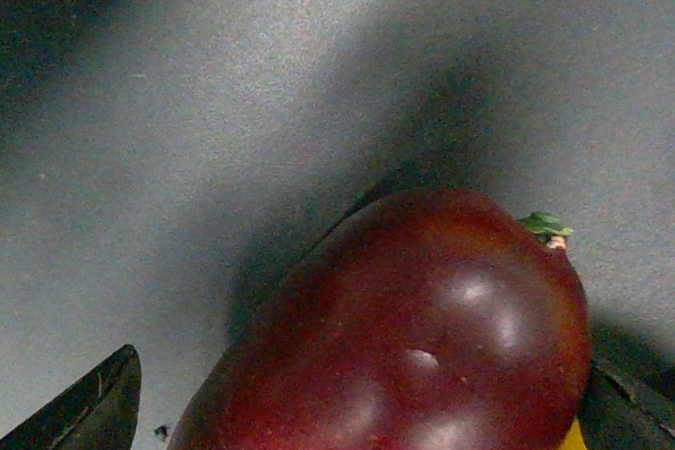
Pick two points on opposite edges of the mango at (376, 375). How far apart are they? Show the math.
Physical size ≈ 6.8 cm
Edge pixels: (211, 375), (587, 375)
Size in pixels = 587 − 211 = 376 px
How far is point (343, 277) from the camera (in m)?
0.088
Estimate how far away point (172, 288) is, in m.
0.135
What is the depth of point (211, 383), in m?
0.102
